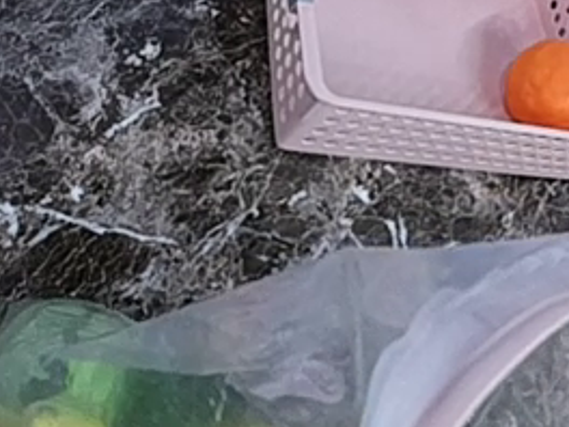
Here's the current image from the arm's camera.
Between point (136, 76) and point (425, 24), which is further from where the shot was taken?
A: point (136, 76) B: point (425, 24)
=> B
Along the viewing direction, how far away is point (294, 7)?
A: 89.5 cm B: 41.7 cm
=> B
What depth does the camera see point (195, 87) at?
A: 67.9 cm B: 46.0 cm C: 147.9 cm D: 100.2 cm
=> B
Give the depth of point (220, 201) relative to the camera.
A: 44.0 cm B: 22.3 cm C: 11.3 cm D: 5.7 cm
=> A
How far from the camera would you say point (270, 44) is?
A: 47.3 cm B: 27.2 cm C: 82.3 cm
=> A
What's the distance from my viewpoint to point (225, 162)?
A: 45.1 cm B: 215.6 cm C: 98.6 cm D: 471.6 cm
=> A
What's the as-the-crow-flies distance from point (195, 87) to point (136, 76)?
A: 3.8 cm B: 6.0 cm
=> A
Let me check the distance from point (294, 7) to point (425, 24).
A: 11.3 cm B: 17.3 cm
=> B
